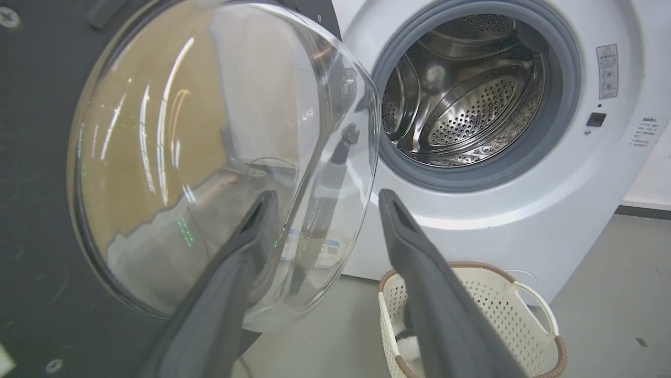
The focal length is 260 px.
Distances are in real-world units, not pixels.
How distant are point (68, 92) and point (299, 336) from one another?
616 millimetres

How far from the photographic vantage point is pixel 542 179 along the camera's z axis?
467 millimetres

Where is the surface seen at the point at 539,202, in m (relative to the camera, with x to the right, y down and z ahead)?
(0.398, 0.038, 0.483)

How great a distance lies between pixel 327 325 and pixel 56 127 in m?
0.623

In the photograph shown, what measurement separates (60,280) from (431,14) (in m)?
0.499

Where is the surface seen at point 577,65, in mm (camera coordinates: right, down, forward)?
(369, -177, 366)

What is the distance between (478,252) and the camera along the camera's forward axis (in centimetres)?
55.8

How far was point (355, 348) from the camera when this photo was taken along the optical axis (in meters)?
0.563

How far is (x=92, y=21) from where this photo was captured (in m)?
0.125

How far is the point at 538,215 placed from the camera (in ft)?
1.588

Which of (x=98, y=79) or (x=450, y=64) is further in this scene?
(x=450, y=64)

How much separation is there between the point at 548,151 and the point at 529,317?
0.318 meters

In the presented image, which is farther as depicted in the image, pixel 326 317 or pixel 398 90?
pixel 398 90

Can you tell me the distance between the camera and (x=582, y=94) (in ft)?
1.267

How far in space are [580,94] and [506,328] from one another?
0.469 meters

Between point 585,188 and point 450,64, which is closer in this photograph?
point 585,188

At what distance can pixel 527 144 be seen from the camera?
0.460 metres

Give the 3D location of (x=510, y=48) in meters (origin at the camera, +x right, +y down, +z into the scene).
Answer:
(0.480, -0.364, 0.671)

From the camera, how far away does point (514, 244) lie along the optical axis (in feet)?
1.732

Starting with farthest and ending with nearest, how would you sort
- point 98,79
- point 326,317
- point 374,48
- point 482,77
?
1. point 482,77
2. point 326,317
3. point 374,48
4. point 98,79

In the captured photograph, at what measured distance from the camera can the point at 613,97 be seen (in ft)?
1.231

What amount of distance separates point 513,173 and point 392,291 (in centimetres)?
34.0

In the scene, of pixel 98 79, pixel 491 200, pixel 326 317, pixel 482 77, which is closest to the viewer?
pixel 98 79
